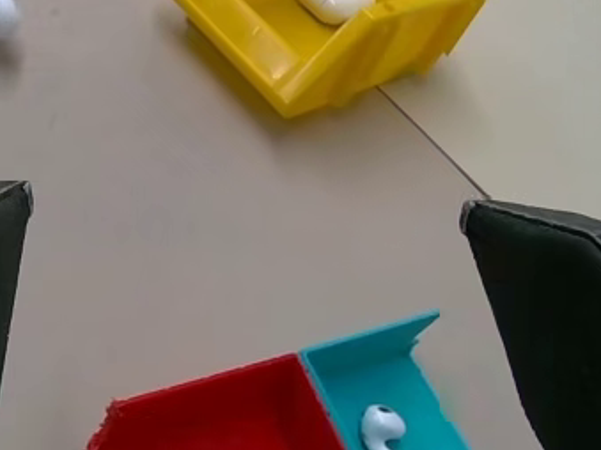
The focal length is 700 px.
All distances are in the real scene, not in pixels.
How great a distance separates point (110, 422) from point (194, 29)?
25.8 cm

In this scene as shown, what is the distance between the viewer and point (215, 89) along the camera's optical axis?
372mm

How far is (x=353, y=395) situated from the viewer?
27.5cm

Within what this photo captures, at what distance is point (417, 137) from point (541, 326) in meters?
0.34

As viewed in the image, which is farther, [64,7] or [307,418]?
[64,7]

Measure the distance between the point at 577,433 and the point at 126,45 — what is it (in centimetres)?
33.3

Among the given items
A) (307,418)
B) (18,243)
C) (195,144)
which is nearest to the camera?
(18,243)

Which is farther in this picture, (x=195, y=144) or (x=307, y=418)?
(x=195, y=144)

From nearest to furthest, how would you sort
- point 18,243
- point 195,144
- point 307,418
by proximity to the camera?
point 18,243
point 307,418
point 195,144

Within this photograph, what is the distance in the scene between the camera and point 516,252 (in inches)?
3.54

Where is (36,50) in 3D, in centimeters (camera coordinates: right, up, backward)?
(-13.4, 8.9, -33.7)

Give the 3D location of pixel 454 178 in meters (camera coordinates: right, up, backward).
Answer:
(0.084, 0.027, -0.405)

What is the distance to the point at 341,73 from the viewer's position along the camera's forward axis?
358 millimetres

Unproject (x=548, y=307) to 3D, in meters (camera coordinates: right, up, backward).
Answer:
(0.028, -0.009, -0.085)

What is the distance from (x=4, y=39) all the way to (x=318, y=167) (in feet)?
0.57

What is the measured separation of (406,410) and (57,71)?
0.22 metres

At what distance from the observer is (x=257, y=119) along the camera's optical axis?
14.58 inches

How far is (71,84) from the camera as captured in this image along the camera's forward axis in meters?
0.33

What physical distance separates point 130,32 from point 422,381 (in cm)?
23.5

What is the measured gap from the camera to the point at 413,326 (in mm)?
284

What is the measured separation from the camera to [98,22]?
370 millimetres

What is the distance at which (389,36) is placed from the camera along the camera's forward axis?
1.187ft
